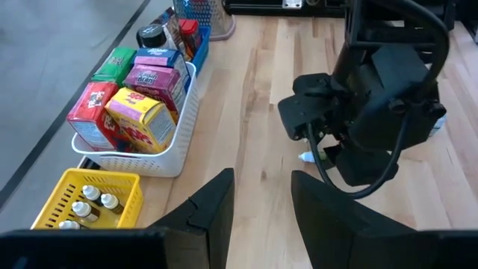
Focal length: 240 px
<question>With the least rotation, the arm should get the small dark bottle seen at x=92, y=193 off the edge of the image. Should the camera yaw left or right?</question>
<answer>right</answer>
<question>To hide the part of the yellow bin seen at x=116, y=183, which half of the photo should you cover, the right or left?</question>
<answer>left</answer>
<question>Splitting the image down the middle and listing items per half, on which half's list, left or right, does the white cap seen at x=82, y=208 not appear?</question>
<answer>right</answer>
